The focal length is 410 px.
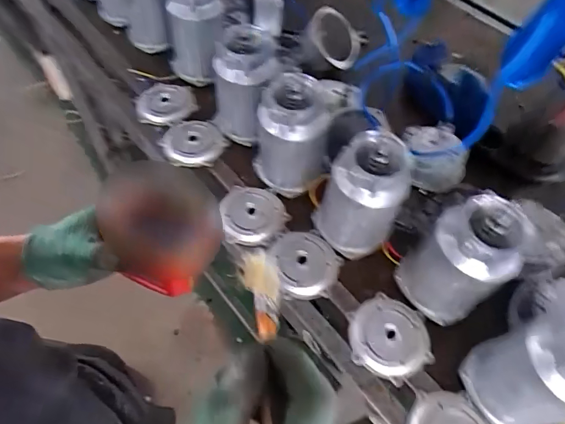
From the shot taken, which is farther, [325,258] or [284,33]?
[284,33]

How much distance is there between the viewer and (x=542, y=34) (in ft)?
1.714

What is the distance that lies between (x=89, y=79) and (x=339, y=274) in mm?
833

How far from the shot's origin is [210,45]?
87.0 centimetres

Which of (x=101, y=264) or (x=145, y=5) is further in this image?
(x=145, y=5)

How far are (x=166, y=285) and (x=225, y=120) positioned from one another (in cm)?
57.1

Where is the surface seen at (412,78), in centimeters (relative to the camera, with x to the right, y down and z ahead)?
(27.2, -27.9, 85.5)

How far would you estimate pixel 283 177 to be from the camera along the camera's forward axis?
871 mm

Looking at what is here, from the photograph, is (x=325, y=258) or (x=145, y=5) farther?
(x=145, y=5)

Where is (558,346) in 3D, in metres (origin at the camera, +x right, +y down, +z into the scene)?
(0.333, 0.163, 0.493)

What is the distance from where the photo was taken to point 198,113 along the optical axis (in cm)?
94.1

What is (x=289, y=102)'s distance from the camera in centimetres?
68.7

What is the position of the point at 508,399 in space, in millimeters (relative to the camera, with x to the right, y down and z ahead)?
(307, 255, 555)

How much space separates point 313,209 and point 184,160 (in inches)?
11.90

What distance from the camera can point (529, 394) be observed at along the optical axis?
535 mm

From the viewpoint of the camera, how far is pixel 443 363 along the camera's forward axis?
691mm

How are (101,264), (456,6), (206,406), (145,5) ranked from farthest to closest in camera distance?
(456,6) → (145,5) → (101,264) → (206,406)

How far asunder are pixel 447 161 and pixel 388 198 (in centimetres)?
22.9

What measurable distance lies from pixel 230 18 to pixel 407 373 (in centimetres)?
99.3

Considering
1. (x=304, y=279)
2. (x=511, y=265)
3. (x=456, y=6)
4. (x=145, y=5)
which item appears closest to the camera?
(x=511, y=265)

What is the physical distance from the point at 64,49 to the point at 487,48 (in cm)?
109.6

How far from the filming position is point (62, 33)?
113.2 centimetres

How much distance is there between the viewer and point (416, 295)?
27.10 inches
